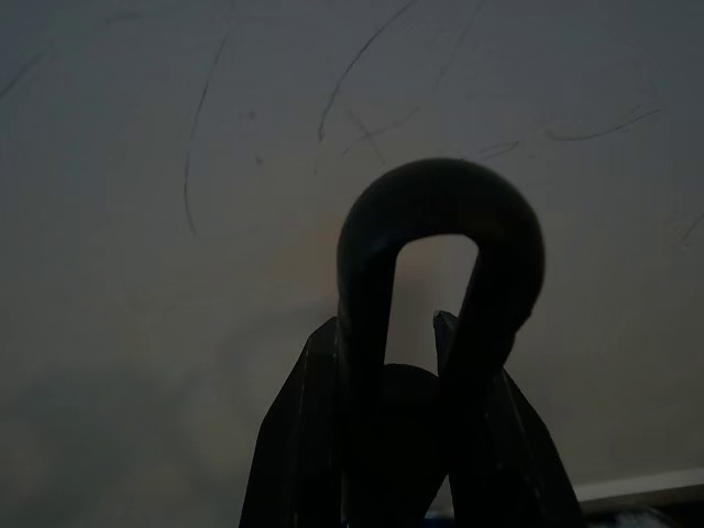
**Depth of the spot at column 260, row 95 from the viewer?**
Approximately 18.1 cm

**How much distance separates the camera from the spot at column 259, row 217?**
Approximately 20.0 cm

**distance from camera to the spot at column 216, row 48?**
Approximately 17.4 cm

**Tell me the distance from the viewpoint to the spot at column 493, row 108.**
Approximately 18.4 cm

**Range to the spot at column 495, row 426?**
Approximately 6.9 cm

